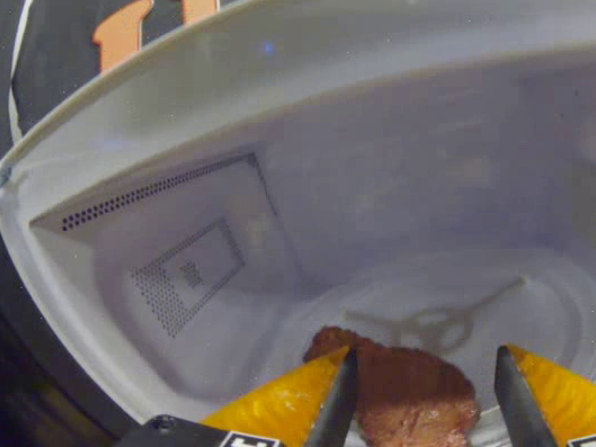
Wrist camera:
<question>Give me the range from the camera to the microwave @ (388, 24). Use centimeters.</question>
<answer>Estimated at 6.2 centimeters.</answer>
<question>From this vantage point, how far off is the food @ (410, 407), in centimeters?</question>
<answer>The depth is 17.8 centimeters.</answer>
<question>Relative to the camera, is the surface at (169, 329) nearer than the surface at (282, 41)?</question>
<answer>No.</answer>
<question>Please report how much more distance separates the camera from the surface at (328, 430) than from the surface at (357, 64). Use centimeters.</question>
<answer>It's 2.7 centimeters deeper.</answer>
